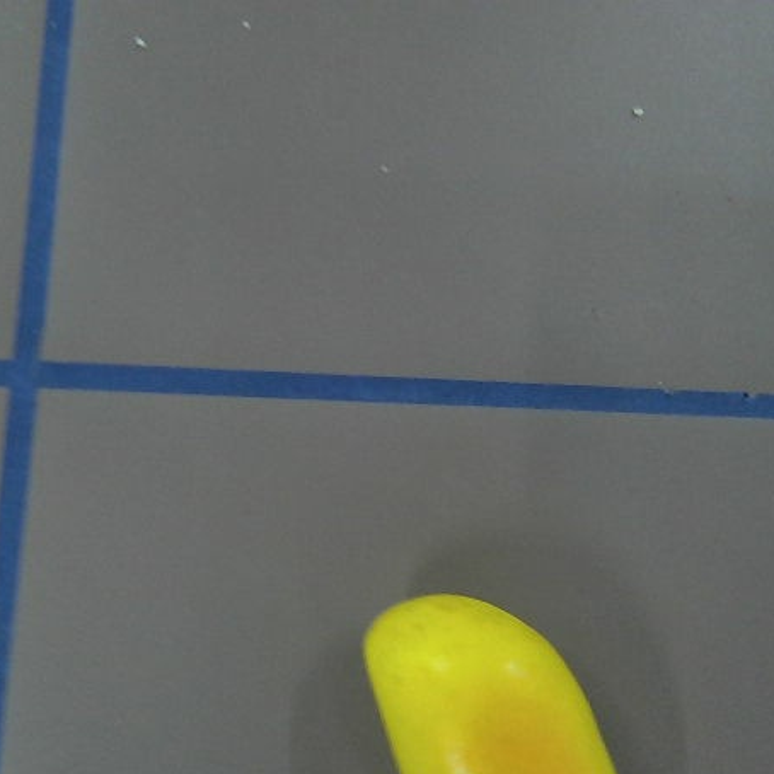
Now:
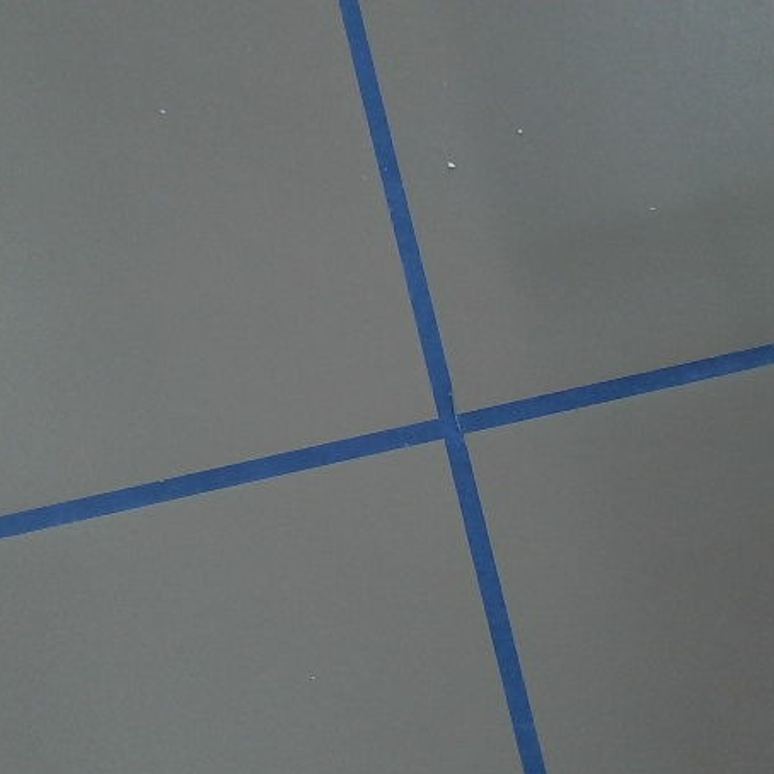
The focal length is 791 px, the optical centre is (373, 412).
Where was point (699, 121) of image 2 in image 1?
[482, 69]
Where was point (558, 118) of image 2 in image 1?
[297, 13]
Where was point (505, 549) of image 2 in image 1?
[45, 553]
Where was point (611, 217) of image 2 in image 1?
[325, 160]
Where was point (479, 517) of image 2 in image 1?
[24, 502]
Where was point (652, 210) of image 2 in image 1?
[382, 166]
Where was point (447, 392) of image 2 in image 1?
[34, 329]
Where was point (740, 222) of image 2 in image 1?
[493, 213]
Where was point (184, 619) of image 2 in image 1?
out of view
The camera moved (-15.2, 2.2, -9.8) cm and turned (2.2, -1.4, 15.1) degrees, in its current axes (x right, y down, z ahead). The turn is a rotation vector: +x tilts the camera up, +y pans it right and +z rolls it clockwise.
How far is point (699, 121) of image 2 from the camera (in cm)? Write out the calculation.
In image 1: (482, 69)
Lens distortion: small
Corrected for the turn = (482, 69) rotated by (-2.2, 1.4, -15.1) degrees = (412, 85)
Shift in x = 412 − 699 = -287 px
Pixels from centre = 412 − 373 = 39 px
Depth = (focal length × move right − pixels from centre × move ahead) / shift = (791 × (-15.2) − 39 × (-9.8)) / (-287) = (-12023.2 − (-382.2)) / (-287) = -11641 / (-287) = 40.6 cm
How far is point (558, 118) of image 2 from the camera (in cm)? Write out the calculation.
In image 1: (297, 13)
Lens distortion: small
Corrected for the turn = (297, 13) rotated by (-2.2, 1.4, -15.1) degrees = (222, 81)
Shift in x = 222 − 558 = -336 px
Pixels from centre = 222 − 373 = -151 px
Depth = (focal length × move right − pixels from centre × move ahead) / shift = (791 × (-15.2) − (-151) × (-9.8)) / (-336) = (-12023.2 − 1479.8) / (-336) = -13503 / (-336) = 40.2 cm
